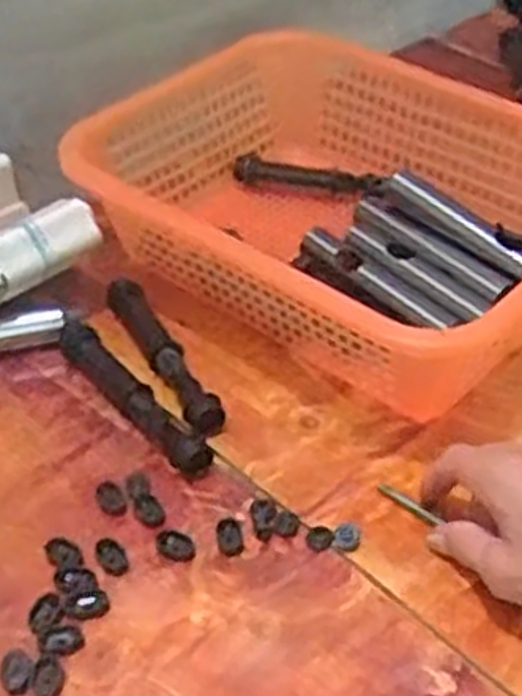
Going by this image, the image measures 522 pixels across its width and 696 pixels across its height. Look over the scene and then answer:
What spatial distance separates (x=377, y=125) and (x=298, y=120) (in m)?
0.076

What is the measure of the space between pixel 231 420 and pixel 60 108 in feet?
0.908

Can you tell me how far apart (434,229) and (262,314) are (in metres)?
0.137

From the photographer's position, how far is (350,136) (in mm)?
799

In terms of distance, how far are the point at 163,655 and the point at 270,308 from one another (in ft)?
0.795

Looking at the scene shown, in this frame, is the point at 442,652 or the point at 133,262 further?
the point at 133,262

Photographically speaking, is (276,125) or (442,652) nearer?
(442,652)

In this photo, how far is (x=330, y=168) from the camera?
820 millimetres

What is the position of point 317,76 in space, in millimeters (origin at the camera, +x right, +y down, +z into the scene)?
(45, -206, 801)

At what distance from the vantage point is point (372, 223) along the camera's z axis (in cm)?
72.0

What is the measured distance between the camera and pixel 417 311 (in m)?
0.653

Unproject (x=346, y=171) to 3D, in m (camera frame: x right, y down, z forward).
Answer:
(0.067, -0.136, 0.802)

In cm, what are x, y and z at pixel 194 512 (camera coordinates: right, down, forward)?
(-3.7, 9.2, 56.7)

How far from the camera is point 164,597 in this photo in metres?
0.519

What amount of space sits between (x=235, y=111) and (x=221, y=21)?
7.3 centimetres

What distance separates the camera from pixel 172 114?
0.750 m

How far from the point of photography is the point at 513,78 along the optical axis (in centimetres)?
91.5

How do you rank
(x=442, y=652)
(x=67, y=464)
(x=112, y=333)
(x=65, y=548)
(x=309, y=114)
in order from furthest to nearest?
1. (x=309, y=114)
2. (x=112, y=333)
3. (x=67, y=464)
4. (x=65, y=548)
5. (x=442, y=652)

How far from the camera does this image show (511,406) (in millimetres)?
614

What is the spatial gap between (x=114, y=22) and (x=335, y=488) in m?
0.377

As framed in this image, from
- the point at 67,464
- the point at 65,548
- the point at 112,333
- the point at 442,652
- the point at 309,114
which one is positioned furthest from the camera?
the point at 309,114

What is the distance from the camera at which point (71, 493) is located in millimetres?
578

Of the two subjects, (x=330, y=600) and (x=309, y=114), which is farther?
(x=309, y=114)
